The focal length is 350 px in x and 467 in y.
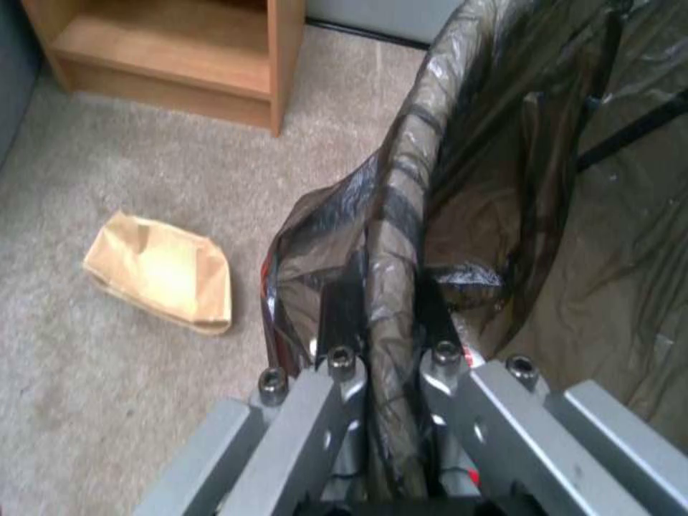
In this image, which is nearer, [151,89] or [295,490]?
[295,490]

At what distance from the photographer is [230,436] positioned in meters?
0.081

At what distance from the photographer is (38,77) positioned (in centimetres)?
62.8

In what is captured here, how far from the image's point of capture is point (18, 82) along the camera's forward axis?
56.4 cm

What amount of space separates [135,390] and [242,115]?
0.397 meters

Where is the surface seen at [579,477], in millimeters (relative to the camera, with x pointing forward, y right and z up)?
(65, 43, -30)

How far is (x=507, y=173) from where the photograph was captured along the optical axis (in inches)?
8.25

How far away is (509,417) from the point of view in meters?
0.077

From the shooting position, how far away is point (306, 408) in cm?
8.4

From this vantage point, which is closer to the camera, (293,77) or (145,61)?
(145,61)

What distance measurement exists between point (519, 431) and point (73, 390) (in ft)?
1.695

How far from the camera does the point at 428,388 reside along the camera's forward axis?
98 mm

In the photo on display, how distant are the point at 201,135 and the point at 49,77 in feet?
0.928

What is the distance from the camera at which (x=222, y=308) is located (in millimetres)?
469

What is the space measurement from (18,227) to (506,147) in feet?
2.082

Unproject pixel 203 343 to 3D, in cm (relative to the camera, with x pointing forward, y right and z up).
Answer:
(47.7, -18.9, -8.4)

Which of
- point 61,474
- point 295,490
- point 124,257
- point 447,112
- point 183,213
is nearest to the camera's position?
point 295,490

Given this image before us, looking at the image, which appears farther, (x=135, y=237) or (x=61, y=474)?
(x=135, y=237)

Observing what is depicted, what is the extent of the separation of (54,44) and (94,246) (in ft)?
1.077

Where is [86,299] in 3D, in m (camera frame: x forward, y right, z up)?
(0.477, -0.350, -0.040)

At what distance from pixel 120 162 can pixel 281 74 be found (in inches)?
11.48

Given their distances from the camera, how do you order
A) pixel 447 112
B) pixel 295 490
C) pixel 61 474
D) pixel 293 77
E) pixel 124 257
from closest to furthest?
pixel 295 490 → pixel 447 112 → pixel 61 474 → pixel 124 257 → pixel 293 77

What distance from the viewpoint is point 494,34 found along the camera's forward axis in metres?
0.143
